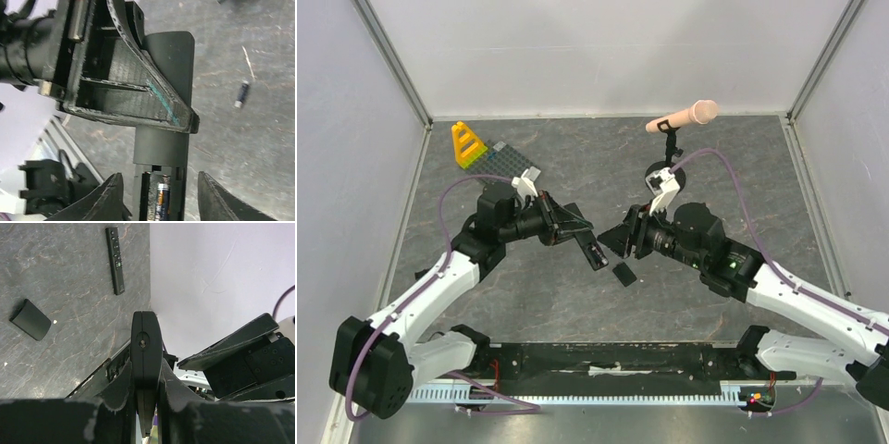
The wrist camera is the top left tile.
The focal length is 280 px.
Please report the left/right offset of the loose battery at (241,94) from the gripper. (Unit: inches) Round it. -> 5 in right
Project the fingertip-to-loose battery at (241,94) vector onto the approach axis: how long is it in inches? Round it. -> about 9 in
Moving forward 2 in along where it's aimed, does the hand stay short of the remote control at (160,146)? Return a boolean. -> false
